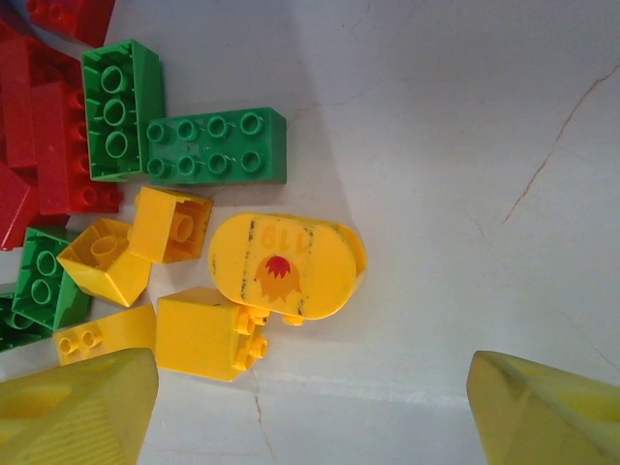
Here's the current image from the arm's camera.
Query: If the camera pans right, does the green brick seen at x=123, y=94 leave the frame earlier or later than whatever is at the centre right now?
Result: Earlier.
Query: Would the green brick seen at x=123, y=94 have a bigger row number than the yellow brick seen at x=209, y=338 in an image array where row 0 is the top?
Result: No.
